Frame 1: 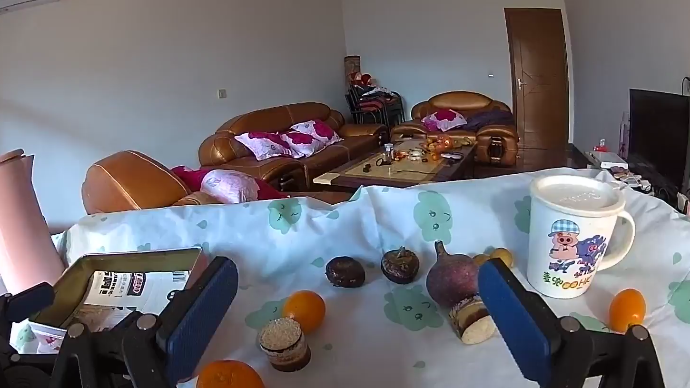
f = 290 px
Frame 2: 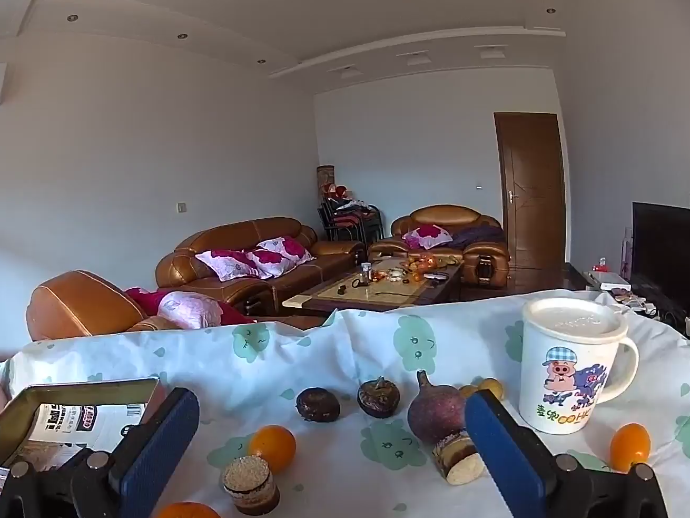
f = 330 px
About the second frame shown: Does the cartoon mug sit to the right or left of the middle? right
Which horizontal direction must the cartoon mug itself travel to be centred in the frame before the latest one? left
